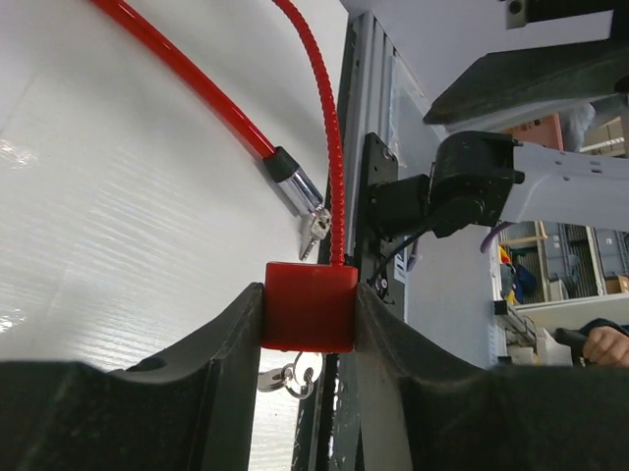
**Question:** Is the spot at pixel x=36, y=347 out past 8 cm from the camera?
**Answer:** Yes

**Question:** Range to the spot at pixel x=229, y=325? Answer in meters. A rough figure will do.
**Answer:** 0.10 m

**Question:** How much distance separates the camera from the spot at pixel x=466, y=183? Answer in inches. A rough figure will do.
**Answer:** 14 in

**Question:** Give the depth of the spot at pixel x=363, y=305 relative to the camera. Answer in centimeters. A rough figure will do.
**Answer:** 12 cm

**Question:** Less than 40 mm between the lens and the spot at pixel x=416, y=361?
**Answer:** No

